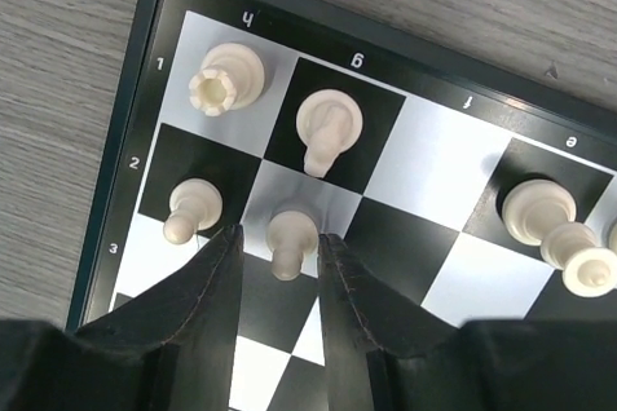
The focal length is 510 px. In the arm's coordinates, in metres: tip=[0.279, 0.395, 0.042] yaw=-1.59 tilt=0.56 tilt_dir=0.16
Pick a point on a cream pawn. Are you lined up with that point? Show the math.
Cream pawn: at (289, 238)
Going straight down, the gripper lands at: (278, 242)
Offset right in the image ≈ 0.003 m
Offset up in the image ≈ 0.002 m
Image right, in the arm's axes = (cos(yaw), sin(yaw)) = (cos(-1.59), sin(-1.59)) = (-0.019, -1.000)
Image up, in the arm's axes = (-sin(yaw), cos(yaw)) = (1.000, -0.019)
Move = offset right * image right + offset up * image up = 0.003 * (-0.019, -1.000) + 0.002 * (1.000, -0.019) = (0.002, -0.003) m
New position = tip + move = (0.279, 0.395) + (0.002, -0.003) = (0.281, 0.392) m
Length of the move = sqrt(0.002^2 + (-0.003)^2) = 0.004 m
Lined up (within 0.02 m)? 0.004 < 0.02, so yes
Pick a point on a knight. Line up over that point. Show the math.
Knight: at (327, 126)
Going straight down, the gripper lands at: (278, 242)
Offset right in the image ≈ 0.014 m
Offset up in the image ≈ 0.039 m
Image right, in the arm's axes = (cos(yaw), sin(yaw)) = (cos(-1.59), sin(-1.59)) = (-0.019, -1.000)
Image up, in the arm's axes = (-sin(yaw), cos(yaw)) = (1.000, -0.019)
Move = offset right * image right + offset up * image up = 0.014 * (-0.019, -1.000) + 0.039 * (1.000, -0.019) = (0.039, -0.015) m
New position = tip + move = (0.279, 0.395) + (0.039, -0.015) = (0.318, 0.380) m
Length of the move = sqrt(0.039^2 + (-0.015)^2) = 0.042 m
Lined up before moving (within 0.02 m)? 0.042 >= 0.02, so no
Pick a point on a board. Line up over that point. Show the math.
Board: at (415, 247)
Going straight down, the gripper lands at: (278, 242)
Offset right in the image ≈ 0.041 m
Offset up in the image ≈ -0.004 m
Image right, in the arm's axes = (cos(yaw), sin(yaw)) = (cos(-1.59), sin(-1.59)) = (-0.019, -1.000)
Image up, in the arm's axes = (-sin(yaw), cos(yaw)) = (1.000, -0.019)
Move = offset right * image right + offset up * image up = 0.041 * (-0.019, -1.000) + (-0.004) * (1.000, -0.019) = (-0.005, -0.041) m
New position = tip + move = (0.279, 0.395) + (-0.005, -0.041) = (0.274, 0.354) m
Length of the move = sqrt((-0.005)^2 + (-0.041)^2) = 0.041 m
Lined up before moving (within 0.02 m)? 0.041 >= 0.02, so no
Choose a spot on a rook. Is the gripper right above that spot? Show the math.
Rook: at (224, 80)
Going straight down, the gripper lands at: (278, 242)
Offset right in the image ≈ -0.009 m
Offset up in the image ≈ 0.049 m
Image right, in the arm's axes = (cos(yaw), sin(yaw)) = (cos(-1.59), sin(-1.59)) = (-0.019, -1.000)
Image up, in the arm's axes = (-sin(yaw), cos(yaw)) = (1.000, -0.019)
Move = offset right * image right + offset up * image up = -0.009 * (-0.019, -1.000) + 0.049 * (1.000, -0.019) = (0.049, 0.008) m
New position = tip + move = (0.279, 0.395) + (0.049, 0.008) = (0.328, 0.403) m
Length of the move = sqrt(0.049^2 + 0.008^2) = 0.050 m
Lined up (within 0.02 m)? 0.050 >= 0.02, so no
